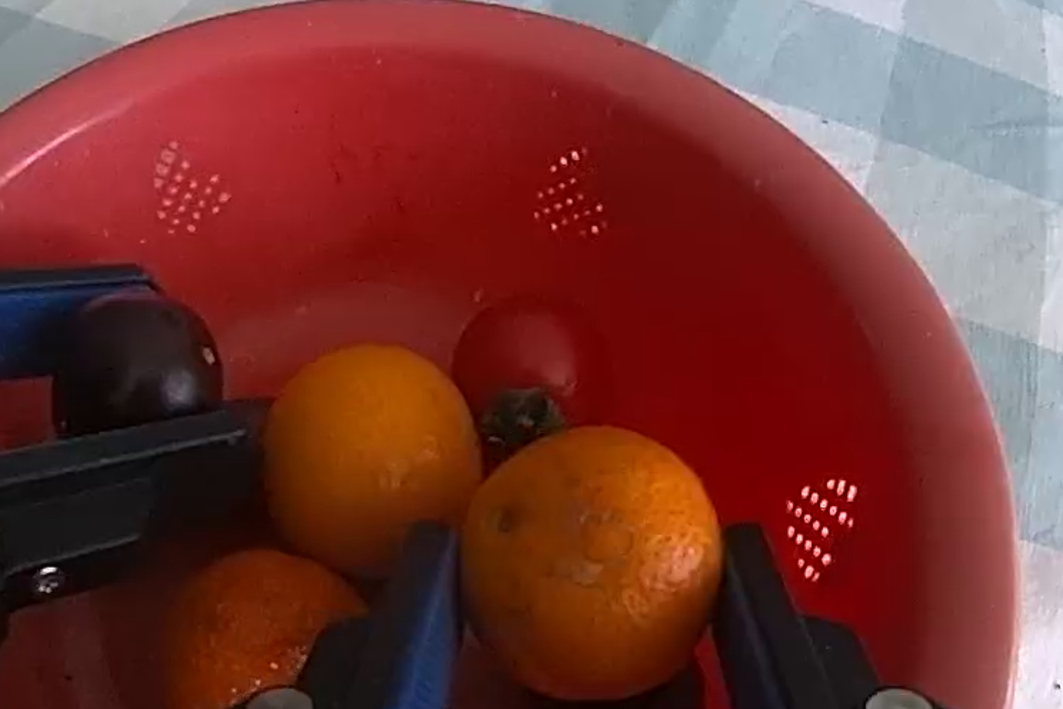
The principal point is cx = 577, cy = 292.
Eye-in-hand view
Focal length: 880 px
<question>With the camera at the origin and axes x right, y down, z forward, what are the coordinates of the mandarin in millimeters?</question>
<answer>[-47, 45, 113]</answer>
